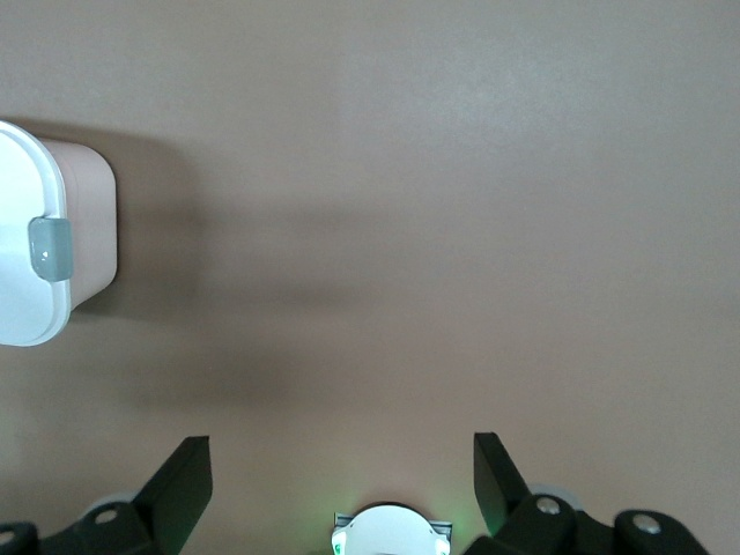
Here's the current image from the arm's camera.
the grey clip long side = 0.06 meters.
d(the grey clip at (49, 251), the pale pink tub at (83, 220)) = 0.07 meters.
